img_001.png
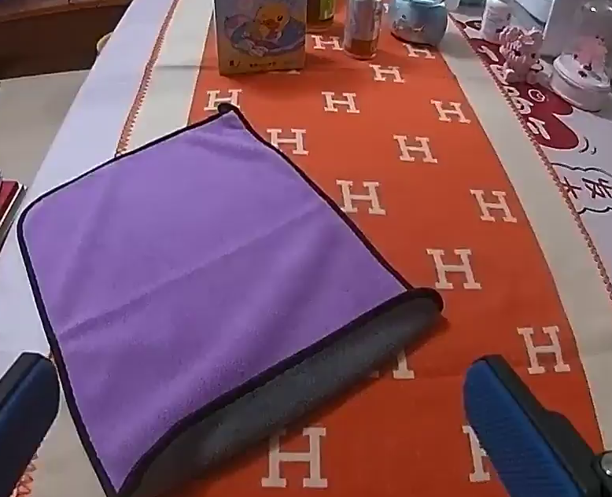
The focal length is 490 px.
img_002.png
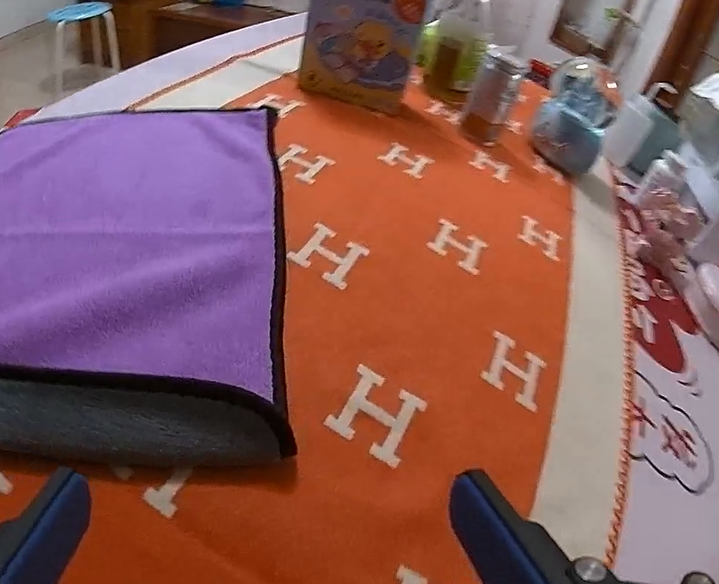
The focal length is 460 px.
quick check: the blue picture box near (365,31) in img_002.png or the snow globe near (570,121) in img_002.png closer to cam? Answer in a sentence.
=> It looks like the blue picture box is nearer.
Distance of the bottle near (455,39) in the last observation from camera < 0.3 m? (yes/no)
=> no
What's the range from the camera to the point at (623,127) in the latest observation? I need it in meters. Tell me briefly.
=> About 0.629 m from the camera.
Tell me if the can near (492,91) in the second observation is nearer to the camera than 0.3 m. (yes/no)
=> no
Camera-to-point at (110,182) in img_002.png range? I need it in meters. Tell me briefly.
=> 0.304 m or so.
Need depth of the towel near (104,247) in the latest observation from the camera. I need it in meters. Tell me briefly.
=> About 0.259 m from the camera.
